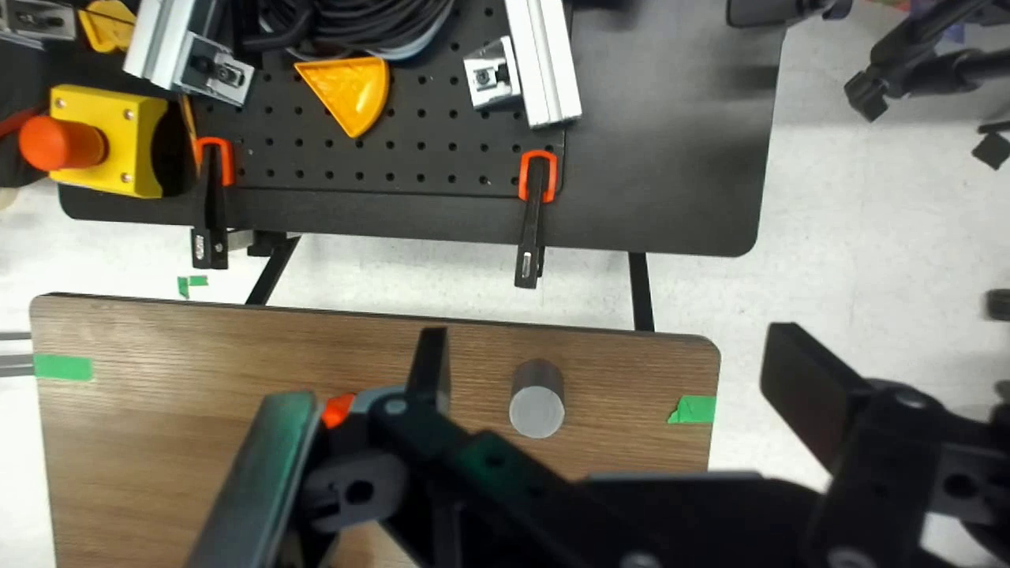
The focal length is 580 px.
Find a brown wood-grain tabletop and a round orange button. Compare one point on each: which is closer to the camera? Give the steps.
Brown wood-grain tabletop: pixel (197, 348), depth ≈ 52.8 cm
Round orange button: pixel (59, 143), depth ≈ 43.3 cm
Comparison: 43.3 < 52.8
Closer to the camera: round orange button
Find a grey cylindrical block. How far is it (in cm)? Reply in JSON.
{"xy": [536, 410], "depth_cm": 44.3}
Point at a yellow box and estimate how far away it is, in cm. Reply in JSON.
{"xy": [129, 150], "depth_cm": 47.3}
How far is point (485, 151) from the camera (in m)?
0.467
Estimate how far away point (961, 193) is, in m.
1.082
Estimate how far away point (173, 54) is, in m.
0.460
